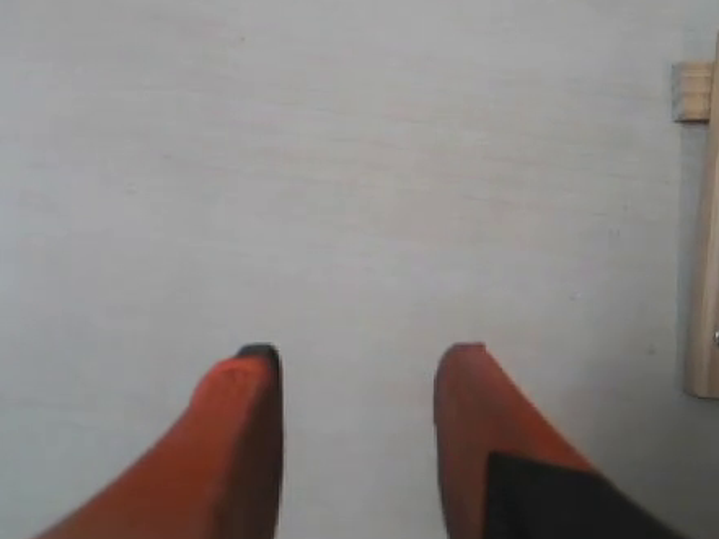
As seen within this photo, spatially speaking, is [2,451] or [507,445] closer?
[507,445]

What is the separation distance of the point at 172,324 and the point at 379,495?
0.074 m

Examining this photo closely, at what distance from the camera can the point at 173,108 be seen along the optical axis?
220mm

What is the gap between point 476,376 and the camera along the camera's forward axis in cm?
10.6

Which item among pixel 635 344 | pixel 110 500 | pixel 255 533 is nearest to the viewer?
pixel 110 500

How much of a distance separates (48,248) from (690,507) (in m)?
0.194

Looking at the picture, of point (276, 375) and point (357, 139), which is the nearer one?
point (276, 375)

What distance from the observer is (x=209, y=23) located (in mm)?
222

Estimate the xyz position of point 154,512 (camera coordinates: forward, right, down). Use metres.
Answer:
(0.076, -0.019, 0.022)

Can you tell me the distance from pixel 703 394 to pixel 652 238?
47 millimetres

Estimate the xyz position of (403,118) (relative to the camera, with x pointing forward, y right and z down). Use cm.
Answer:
(22.9, 1.3, -4.4)

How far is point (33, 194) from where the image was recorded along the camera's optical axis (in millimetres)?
216

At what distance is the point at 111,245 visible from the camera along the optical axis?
0.218 metres

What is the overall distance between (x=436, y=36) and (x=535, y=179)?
0.051 meters

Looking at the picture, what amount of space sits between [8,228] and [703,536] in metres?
0.212

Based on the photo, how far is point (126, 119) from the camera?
0.717 ft

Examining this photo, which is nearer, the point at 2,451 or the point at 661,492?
the point at 2,451

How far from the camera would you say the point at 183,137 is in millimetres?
221

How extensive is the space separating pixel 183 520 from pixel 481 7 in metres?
0.194

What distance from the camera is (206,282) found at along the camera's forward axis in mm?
222

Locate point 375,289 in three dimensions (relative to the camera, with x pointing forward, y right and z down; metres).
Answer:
(0.228, 0.005, 0.005)

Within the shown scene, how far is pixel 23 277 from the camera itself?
0.215m

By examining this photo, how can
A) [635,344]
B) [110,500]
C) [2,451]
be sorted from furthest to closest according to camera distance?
[635,344]
[2,451]
[110,500]
